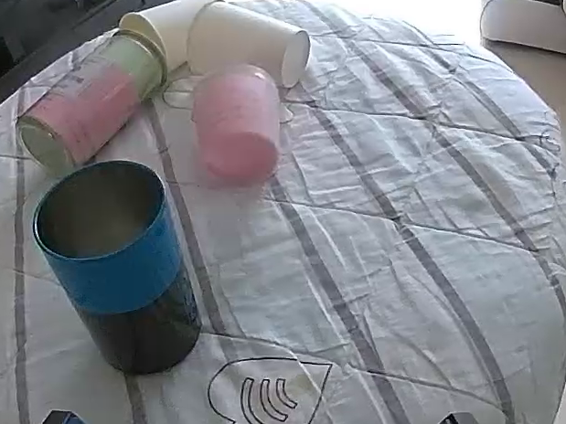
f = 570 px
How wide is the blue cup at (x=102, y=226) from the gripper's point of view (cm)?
6.0 centimeters
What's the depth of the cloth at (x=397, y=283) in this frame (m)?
0.329 meters
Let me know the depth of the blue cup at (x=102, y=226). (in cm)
28.1 centimeters
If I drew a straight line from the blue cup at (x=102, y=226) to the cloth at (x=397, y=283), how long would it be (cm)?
17.1 centimeters
